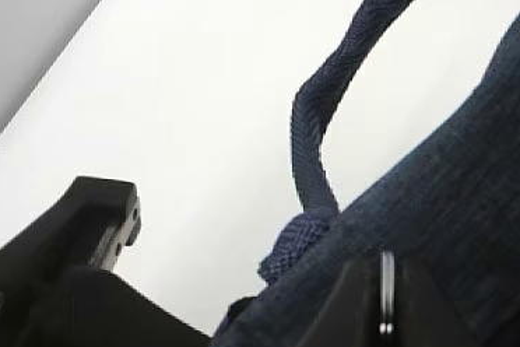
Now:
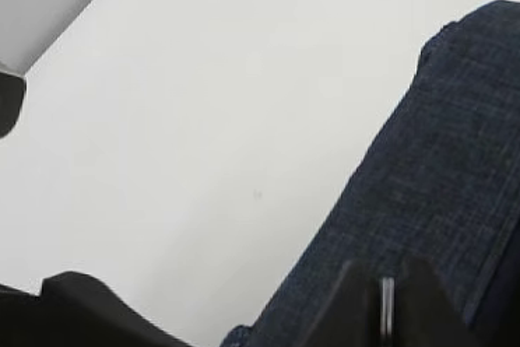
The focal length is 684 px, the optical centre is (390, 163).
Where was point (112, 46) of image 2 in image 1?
out of view
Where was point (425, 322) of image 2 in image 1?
on the gripper
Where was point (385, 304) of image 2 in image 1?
on the gripper
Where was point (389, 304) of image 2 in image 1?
on the gripper
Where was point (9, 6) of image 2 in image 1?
out of view
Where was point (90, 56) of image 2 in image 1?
out of view
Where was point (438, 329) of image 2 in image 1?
on the gripper
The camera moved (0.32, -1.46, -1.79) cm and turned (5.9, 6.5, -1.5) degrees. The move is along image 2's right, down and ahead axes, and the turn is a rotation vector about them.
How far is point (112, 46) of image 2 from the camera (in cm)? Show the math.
Match in image 1: out of view, so can't triangulate
Depth ≈ 68.3 cm
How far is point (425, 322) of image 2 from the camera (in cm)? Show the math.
Match in image 1: it moves with the camera, so can't triangulate
Depth ≈ 9.6 cm
